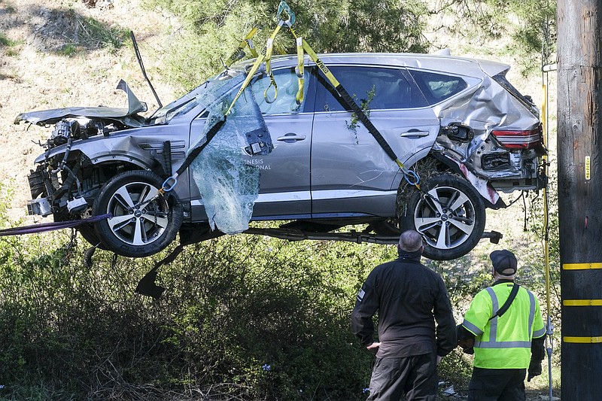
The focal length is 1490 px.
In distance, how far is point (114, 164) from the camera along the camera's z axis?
540 inches

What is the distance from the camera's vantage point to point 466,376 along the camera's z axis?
21.5 m

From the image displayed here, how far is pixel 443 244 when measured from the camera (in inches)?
557

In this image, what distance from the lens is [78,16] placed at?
4172 cm

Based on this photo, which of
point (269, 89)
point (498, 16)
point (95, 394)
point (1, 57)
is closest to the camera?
point (269, 89)

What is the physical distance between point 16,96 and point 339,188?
23937 mm

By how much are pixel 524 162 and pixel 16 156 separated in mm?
20665

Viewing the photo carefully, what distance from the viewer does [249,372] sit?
62.1 ft

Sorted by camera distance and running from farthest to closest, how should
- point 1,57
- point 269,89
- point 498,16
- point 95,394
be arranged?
point 1,57
point 498,16
point 95,394
point 269,89

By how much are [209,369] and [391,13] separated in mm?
8322

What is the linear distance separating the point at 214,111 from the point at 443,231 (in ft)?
8.28

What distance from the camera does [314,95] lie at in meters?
13.9

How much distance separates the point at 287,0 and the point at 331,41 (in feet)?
4.46

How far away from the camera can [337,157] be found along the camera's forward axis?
13711mm

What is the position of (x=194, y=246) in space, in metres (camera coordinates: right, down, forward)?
(-1.35, 0.58, 18.95)

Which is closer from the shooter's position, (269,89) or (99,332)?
(269,89)

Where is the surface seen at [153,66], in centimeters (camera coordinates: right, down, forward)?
(-361, -329, 3666)

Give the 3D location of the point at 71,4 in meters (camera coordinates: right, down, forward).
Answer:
(-6.47, -5.53, 42.06)

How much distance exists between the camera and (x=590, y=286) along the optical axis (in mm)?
13164

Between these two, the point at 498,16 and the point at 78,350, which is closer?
the point at 78,350

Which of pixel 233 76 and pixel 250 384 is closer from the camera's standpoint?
pixel 233 76

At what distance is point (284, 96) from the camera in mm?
13906

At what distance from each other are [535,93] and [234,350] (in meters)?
20.8
